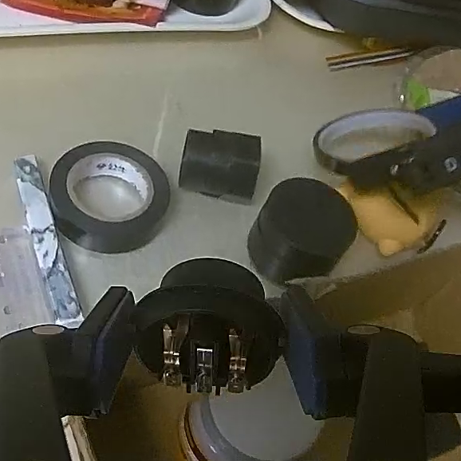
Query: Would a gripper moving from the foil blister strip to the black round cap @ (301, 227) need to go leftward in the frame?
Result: No
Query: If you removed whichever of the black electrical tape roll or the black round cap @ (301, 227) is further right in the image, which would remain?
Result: The black electrical tape roll
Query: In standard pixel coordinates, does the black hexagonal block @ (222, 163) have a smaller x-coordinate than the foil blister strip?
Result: No
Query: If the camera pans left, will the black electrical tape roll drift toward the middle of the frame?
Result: Yes
